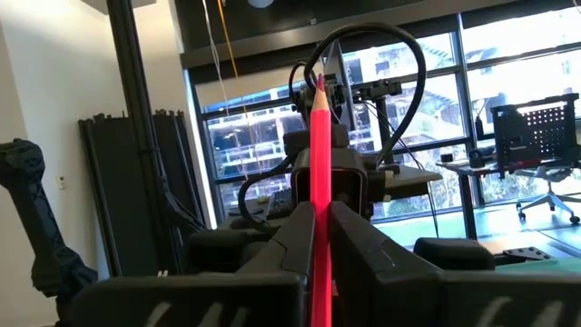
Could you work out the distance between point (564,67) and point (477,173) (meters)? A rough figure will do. It's about 2.4 metres.
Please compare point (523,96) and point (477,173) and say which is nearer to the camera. Point (477,173) is in front.
